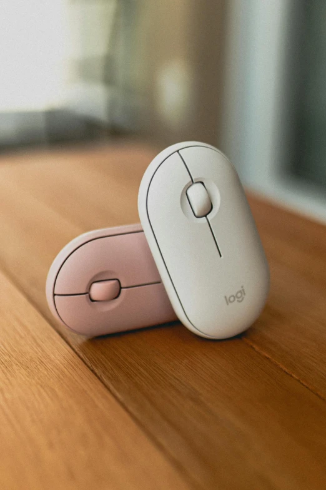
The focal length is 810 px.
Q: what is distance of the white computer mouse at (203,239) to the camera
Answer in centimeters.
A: 43.3
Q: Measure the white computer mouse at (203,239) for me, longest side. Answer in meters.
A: 0.106
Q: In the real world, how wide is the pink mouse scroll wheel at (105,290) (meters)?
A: 0.011
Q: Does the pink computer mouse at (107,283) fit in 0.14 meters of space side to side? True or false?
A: True
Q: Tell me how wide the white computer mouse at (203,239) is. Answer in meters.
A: 0.057
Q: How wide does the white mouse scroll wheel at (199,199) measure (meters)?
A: 0.011
